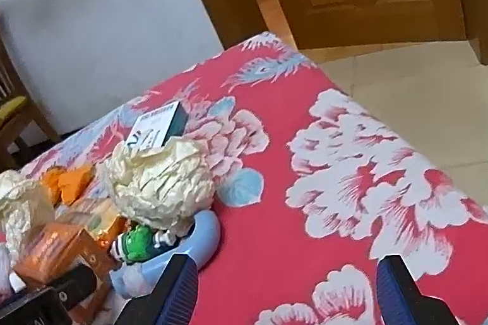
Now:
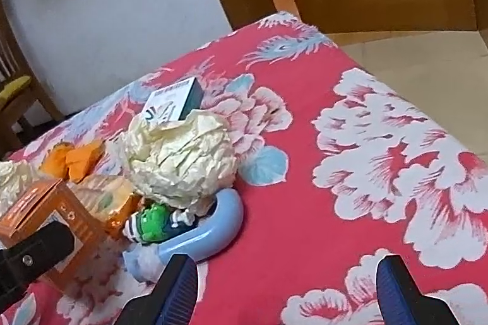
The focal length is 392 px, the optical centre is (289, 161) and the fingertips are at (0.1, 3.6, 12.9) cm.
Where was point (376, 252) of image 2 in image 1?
[343, 268]
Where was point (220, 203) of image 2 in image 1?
[198, 224]
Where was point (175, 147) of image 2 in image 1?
[155, 172]
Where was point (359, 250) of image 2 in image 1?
[327, 266]
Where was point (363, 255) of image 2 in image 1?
[331, 271]
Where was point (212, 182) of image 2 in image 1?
[190, 205]
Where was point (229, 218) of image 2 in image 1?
[207, 238]
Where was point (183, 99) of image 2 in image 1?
[167, 123]
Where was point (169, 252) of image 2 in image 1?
[151, 270]
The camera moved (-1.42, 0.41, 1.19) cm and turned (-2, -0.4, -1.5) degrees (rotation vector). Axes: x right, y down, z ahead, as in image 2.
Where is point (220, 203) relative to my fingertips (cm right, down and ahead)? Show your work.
In image 1: (198, 224)
Lens distortion: too large to triangulate
Depth ≈ 20.6 cm
Right of the camera = (x - centre x) * depth / focal length = (220 - 289) * 20.6 / 392 = -3.6 cm
Down from the camera = (y - centre y) * depth / focal length = (203 - 161) * 20.6 / 392 = 2.2 cm
From the fingertips = (right, down, depth) - fingertips = (-3.6, 2.2, 20.6) - (0.1, 3.6, 12.9) = (-3.7, -1.4, 7.7) cm
Would the fingertips close on that exact spot? no
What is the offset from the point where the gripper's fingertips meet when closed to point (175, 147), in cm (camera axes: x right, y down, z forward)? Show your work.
In image 1: (155, 172)
Lens distortion: too large to triangulate
Depth ≈ 20.6 cm
Right of the camera ≈ -6.2 cm
Down from the camera ≈ -0.7 cm
From the fingertips = (right, down, depth) - fingertips = (-6.2, -0.7, 20.6) - (0.1, 3.6, 12.9) = (-6.3, -4.3, 7.7) cm
Would the fingertips close on that exact spot? no
